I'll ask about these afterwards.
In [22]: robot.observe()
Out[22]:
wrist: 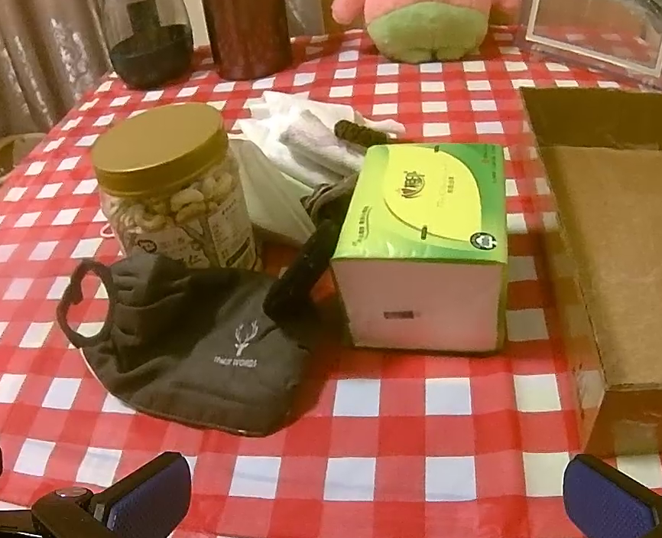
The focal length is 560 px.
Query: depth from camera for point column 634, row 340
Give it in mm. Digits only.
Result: 322
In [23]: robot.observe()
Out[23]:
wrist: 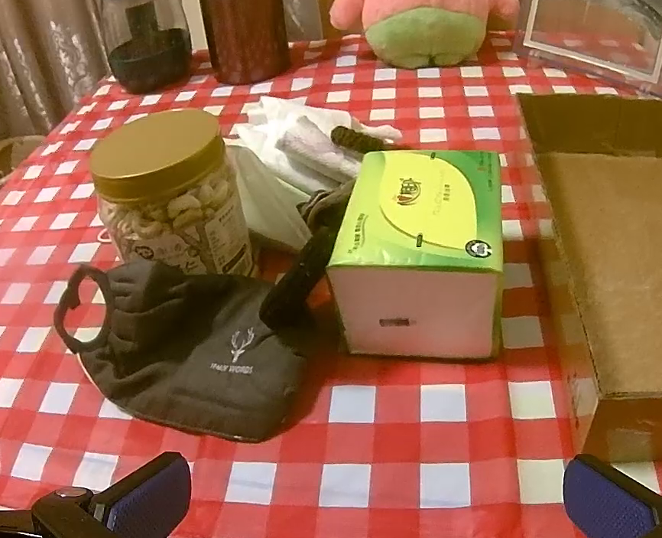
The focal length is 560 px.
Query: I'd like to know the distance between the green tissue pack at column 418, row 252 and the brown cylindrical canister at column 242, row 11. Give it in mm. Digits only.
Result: 511
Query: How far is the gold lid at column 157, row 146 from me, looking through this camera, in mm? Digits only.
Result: 345
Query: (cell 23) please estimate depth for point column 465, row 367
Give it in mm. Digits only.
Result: 337
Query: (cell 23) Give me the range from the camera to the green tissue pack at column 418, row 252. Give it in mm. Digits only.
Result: 300
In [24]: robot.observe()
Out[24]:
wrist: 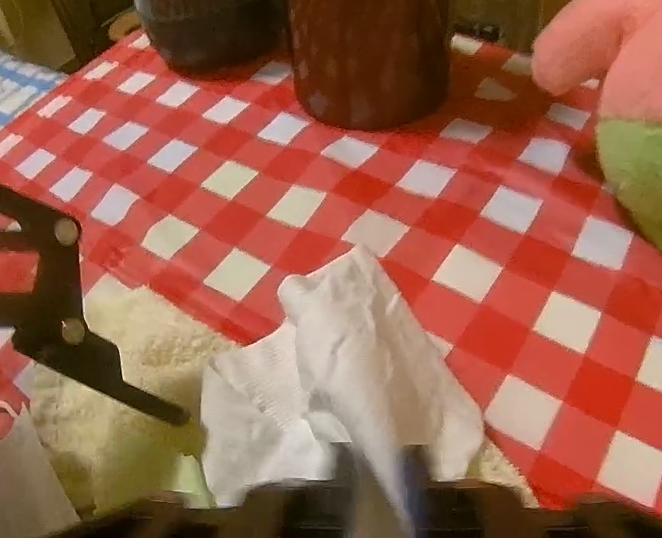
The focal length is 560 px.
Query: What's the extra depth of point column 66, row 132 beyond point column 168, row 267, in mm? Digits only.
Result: 101
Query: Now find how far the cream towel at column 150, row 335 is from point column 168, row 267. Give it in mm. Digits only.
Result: 49
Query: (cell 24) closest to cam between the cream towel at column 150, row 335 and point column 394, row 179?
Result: cream towel at column 150, row 335
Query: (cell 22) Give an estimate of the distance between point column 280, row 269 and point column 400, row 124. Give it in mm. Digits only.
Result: 201
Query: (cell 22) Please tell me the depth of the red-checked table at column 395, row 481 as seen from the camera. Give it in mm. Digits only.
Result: 284
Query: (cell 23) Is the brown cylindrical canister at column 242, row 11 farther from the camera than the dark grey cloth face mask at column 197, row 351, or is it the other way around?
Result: brown cylindrical canister
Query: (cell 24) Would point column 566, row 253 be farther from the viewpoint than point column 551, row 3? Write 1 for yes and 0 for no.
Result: 0
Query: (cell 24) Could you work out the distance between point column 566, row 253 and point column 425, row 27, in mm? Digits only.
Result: 155
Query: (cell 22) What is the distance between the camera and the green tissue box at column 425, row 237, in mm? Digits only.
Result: 301
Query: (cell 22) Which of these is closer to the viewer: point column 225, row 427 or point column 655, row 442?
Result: point column 655, row 442
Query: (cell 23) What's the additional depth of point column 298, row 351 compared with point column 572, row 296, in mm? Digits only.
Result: 52
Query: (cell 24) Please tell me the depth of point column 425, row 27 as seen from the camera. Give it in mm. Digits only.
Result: 315
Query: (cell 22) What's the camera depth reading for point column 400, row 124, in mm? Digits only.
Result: 531
